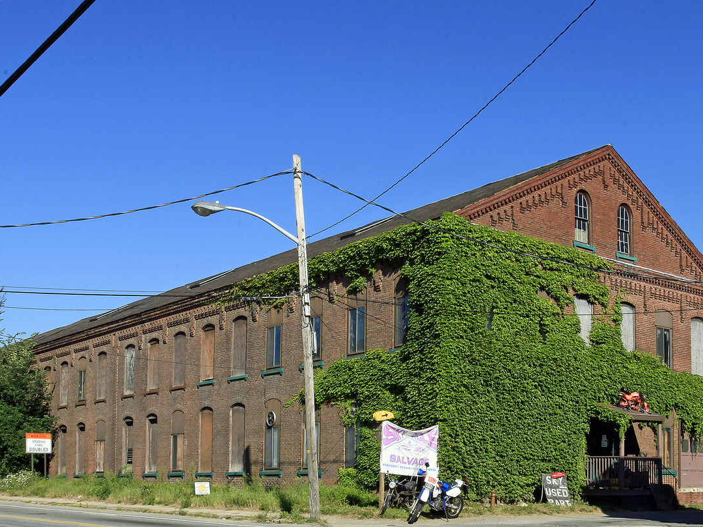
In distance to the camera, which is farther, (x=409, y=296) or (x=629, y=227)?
(x=629, y=227)

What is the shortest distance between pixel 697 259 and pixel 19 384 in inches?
1358

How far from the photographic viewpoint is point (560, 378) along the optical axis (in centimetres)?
2954

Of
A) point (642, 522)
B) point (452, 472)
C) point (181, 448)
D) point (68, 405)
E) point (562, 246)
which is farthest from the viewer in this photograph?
point (68, 405)

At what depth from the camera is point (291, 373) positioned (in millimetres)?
33929

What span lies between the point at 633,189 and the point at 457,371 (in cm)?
1259

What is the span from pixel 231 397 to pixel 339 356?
300 inches

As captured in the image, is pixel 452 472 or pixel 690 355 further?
pixel 690 355

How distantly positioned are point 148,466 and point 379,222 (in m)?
16.9

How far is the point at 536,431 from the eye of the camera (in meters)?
28.4

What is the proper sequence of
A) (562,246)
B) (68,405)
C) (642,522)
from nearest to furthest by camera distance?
1. (642,522)
2. (562,246)
3. (68,405)

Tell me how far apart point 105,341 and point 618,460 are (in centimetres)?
2793

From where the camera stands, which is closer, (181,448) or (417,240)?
(417,240)

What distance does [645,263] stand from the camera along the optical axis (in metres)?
35.3

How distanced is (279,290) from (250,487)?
7.46 meters

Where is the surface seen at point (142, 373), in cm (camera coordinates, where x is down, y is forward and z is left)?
(533, 4429, 1013)

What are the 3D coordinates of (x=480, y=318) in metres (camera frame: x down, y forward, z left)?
(1.67, 27.77, -3.86)

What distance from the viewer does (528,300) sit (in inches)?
1156

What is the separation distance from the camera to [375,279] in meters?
30.8

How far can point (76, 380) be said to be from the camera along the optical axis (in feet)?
166

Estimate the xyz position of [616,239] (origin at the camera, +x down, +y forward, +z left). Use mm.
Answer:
(-855, 34277, -9650)

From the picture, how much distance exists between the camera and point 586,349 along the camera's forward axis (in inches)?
1214

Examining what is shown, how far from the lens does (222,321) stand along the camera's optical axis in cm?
3864
